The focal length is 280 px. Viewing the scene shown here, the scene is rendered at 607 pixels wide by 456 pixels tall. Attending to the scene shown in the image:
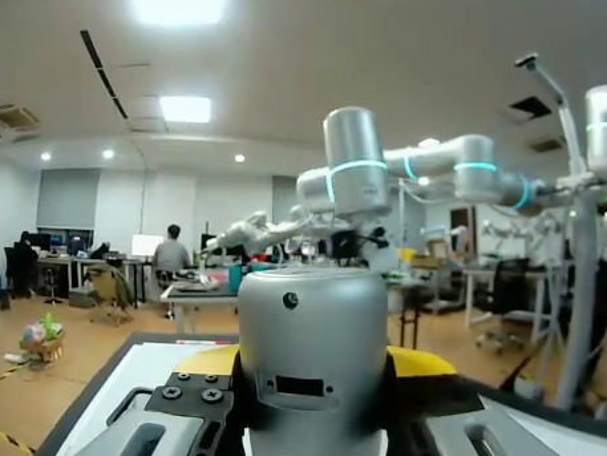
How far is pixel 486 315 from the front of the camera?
3127 mm

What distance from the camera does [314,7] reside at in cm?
153.7

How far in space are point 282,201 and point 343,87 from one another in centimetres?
269.0

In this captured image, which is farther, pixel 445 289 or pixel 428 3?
pixel 445 289

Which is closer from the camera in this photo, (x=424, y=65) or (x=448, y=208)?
(x=424, y=65)

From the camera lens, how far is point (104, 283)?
9.280 feet

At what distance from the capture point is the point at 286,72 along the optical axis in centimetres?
238.6

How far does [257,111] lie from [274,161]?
1.586 meters

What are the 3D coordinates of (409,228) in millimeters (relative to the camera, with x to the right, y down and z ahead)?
(1971, 1, 4981)

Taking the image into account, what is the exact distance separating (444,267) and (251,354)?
4.462m

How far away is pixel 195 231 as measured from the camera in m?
4.533

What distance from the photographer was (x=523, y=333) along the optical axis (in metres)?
2.271

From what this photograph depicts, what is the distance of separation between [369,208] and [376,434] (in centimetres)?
37.0

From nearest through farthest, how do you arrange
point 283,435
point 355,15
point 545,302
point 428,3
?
point 283,435, point 428,3, point 355,15, point 545,302

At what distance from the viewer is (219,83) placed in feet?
8.236

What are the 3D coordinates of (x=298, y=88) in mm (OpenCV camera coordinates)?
(-71, -1450, 2679)

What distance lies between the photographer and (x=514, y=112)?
245.0 cm
